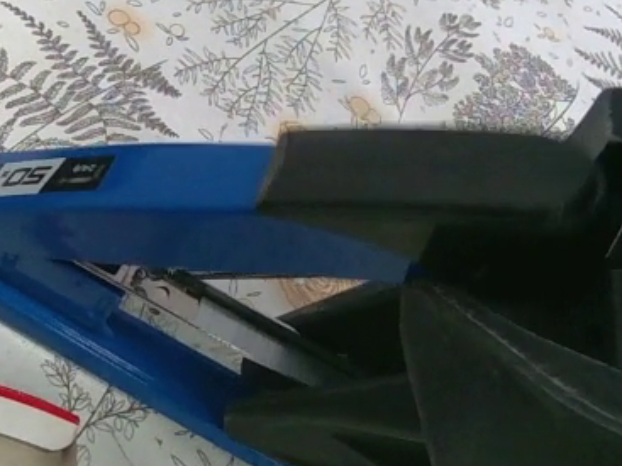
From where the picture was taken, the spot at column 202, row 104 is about 0.270 m away.
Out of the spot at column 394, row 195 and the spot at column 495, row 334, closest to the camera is the spot at column 495, row 334.
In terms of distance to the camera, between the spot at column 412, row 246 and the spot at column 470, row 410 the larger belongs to the spot at column 412, row 246.
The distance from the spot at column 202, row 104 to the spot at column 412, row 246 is 0.149 m.
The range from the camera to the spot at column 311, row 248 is 0.145 m.
